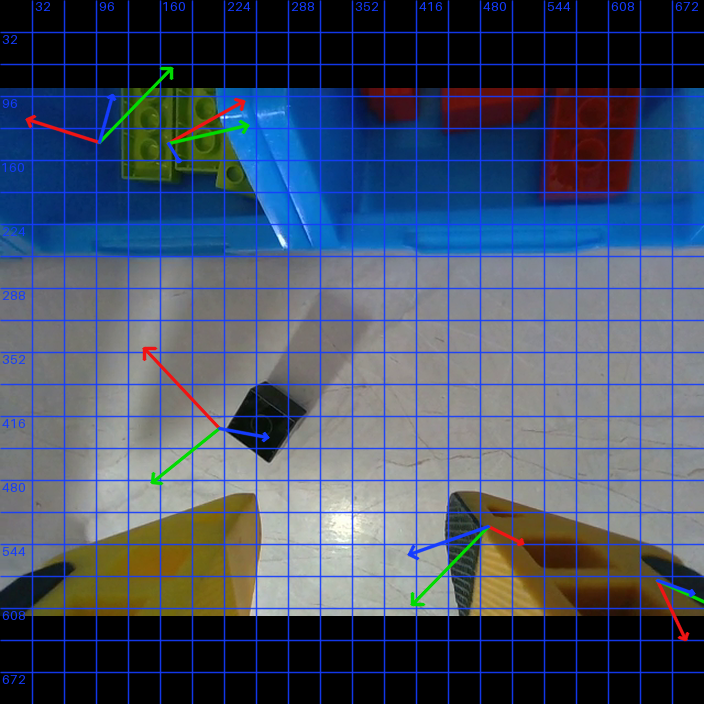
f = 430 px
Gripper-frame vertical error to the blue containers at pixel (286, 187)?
up 2.3 inches
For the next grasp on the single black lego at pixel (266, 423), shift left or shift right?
left
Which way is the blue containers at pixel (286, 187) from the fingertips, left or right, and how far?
left 0.9 inches
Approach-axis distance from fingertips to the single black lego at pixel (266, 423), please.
5.2 inches
